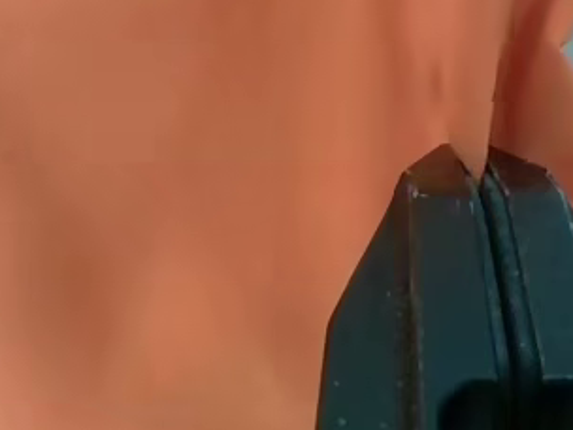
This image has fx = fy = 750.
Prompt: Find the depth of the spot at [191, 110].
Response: The depth is 4.1 inches.

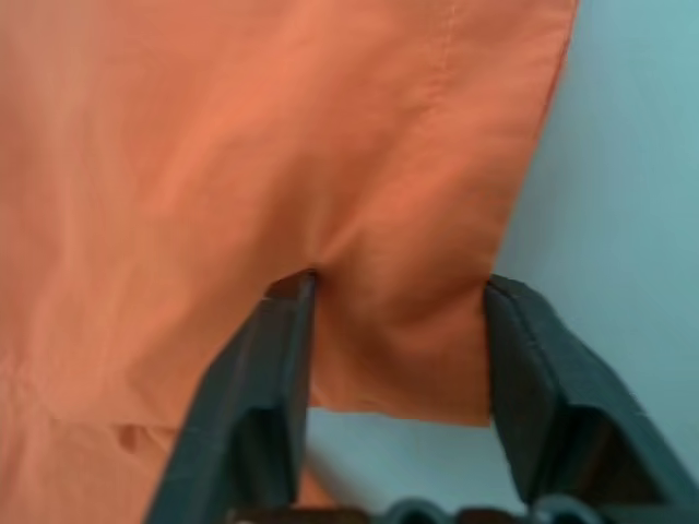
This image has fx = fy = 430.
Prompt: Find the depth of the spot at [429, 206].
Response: The depth is 3.3 inches.

